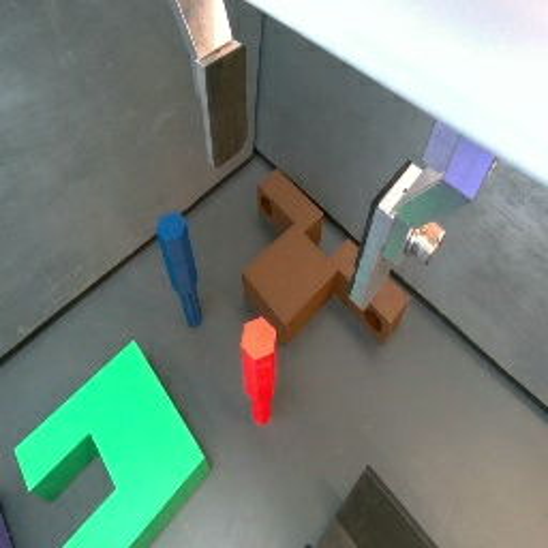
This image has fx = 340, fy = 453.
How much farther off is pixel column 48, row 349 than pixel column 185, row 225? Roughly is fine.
~0.06 m.
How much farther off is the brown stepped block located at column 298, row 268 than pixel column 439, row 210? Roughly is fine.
~0.22 m.
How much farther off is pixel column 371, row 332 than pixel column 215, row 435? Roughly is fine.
~0.04 m.
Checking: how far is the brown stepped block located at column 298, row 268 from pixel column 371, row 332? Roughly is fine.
~0.08 m.
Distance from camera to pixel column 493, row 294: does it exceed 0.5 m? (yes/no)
No.
